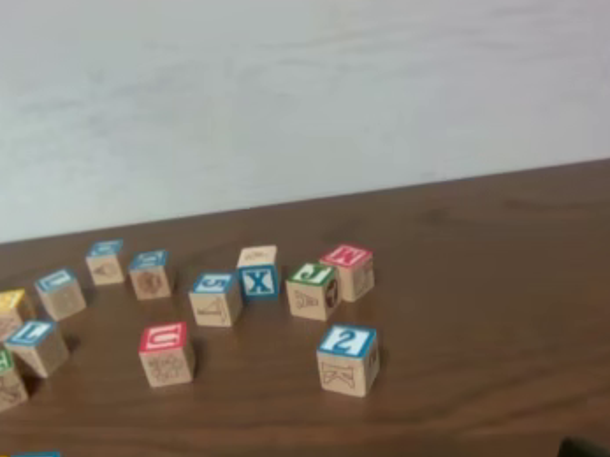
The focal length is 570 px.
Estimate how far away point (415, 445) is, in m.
0.31
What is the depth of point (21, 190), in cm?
63.4
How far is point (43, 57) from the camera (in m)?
0.56
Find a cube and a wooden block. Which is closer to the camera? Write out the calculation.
Cube: at (217, 299), depth ≈ 42.6 cm
Wooden block: at (348, 347), depth ≈ 34.2 cm
Depths: 34.2 < 42.6
Closer to the camera: wooden block
